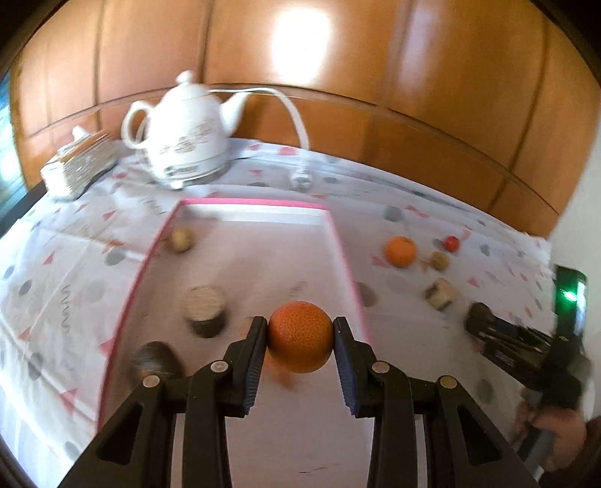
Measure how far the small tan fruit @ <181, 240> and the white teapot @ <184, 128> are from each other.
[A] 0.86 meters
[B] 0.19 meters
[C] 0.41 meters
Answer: B
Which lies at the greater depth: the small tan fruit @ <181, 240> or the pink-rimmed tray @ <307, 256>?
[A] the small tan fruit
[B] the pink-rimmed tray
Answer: B
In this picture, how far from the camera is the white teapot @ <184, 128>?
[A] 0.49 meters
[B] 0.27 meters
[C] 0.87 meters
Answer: B
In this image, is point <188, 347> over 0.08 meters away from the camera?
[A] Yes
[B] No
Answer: A
